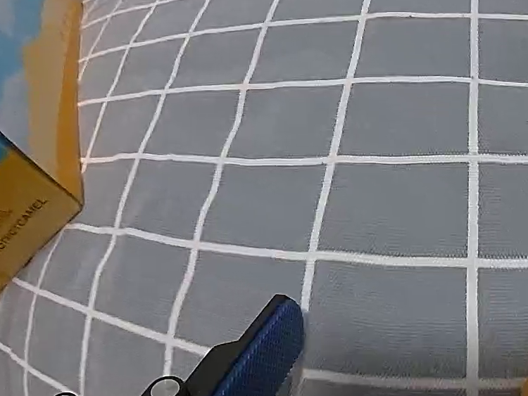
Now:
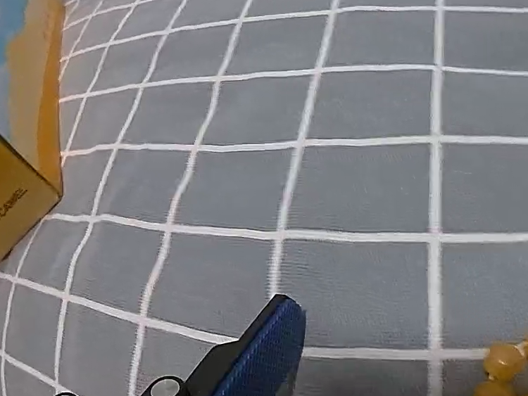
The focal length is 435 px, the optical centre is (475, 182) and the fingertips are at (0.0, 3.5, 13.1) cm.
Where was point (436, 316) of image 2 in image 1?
[473, 344]
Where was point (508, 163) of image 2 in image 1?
out of view
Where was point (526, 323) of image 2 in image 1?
out of view
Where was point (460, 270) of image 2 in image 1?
[498, 297]
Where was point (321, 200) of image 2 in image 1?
[353, 219]
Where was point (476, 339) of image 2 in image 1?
[512, 368]
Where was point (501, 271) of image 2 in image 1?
out of view
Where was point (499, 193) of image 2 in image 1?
out of view
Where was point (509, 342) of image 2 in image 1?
out of view
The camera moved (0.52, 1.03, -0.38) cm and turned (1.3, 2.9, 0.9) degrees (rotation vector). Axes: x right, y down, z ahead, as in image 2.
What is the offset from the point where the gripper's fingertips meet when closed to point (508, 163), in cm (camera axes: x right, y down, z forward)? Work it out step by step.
In image 1: out of view, so can't triangulate
Depth ≈ 14.8 cm
Right of the camera = (x - centre x) * depth / focal length = (508 - 475) * 14.8 / 435 = 1.1 cm
Down from the camera = (y - centre y) * depth / focal length = (163 - 182) * 14.8 / 435 = -0.6 cm
From the fingertips = (right, down, depth) - fingertips = (1.1, -0.6, 14.8) - (0.0, 3.5, 13.1) = (1.1, -4.1, 1.7) cm
Is that point where the fingertips would close? no
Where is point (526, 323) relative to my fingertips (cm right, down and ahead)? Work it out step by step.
In image 1: out of view, so can't triangulate
Depth ≈ 11.8 cm
Right of the camera ≈ 1.5 cm
Down from the camera ≈ 4.0 cm
From the fingertips = (right, down, depth) - fingertips = (1.5, 4.0, 11.8) - (0.0, 3.5, 13.1) = (1.5, 0.5, -1.3) cm
Is that point where the fingertips would close? yes
